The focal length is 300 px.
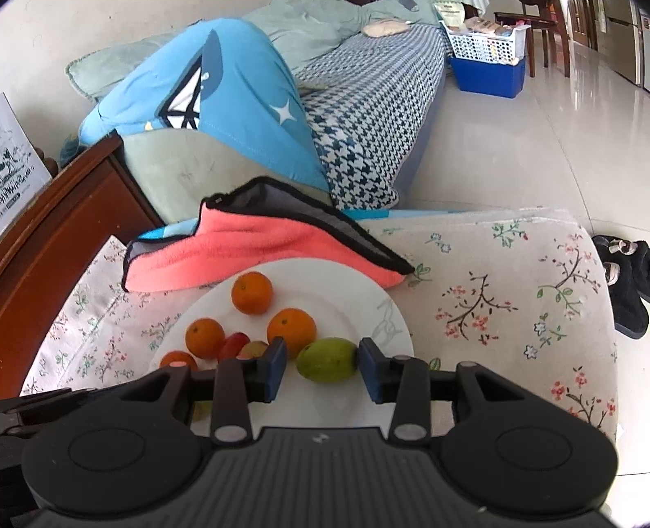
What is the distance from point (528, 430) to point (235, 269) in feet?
0.884

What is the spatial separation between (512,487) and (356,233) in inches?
8.97

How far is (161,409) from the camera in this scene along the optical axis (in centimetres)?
5.8

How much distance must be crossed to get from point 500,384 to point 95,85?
88.6 centimetres

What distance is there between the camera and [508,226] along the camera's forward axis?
0.736 feet

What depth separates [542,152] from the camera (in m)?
0.808

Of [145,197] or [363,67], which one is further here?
[363,67]

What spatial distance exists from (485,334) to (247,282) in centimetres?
17.4

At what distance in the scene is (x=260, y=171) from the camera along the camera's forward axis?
0.321 m

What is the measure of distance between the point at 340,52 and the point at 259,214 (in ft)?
3.250

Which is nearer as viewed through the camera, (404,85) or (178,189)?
(178,189)

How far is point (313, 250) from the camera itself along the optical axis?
0.845 feet

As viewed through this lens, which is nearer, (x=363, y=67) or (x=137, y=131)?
(x=137, y=131)

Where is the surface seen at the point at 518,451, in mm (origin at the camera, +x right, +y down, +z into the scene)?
(39, 37, 43)

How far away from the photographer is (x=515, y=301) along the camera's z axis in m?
0.180

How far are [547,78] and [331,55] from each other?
1.524 metres

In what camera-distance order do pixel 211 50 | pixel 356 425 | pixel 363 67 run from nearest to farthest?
1. pixel 356 425
2. pixel 211 50
3. pixel 363 67

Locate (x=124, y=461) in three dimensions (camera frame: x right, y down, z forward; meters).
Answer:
(-0.038, 0.037, 0.039)

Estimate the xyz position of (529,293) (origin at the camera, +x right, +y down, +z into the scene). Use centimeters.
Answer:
(14.4, 1.9, 18.0)

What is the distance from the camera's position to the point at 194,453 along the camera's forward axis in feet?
0.152

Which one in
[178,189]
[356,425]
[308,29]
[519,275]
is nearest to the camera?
[356,425]

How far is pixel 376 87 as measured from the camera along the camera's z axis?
1.777 feet

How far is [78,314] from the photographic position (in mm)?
315
